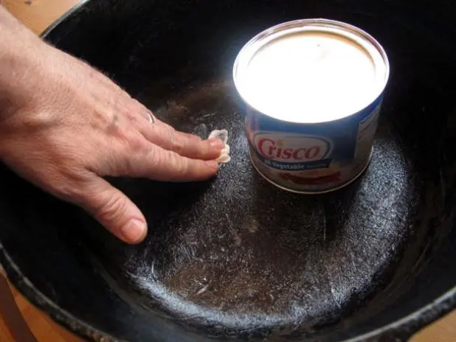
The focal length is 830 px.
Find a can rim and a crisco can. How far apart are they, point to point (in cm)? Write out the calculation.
Can rim: pixel (315, 26), depth ≈ 61.5 cm
Crisco can: pixel (311, 102), depth ≈ 56.6 cm
Gap in the image plane ≈ 6.1 cm
Depth gap = 61.5 - 56.6 = 4.9 cm
Distance = √(gap in the image plane² + depth gap²) = √(6.1² + 4.9²) = 7.8 cm
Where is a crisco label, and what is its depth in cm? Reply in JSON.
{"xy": [312, 149], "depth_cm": 56.0}
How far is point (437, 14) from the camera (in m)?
0.62
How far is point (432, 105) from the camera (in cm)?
64.1
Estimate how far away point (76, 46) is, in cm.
63.2
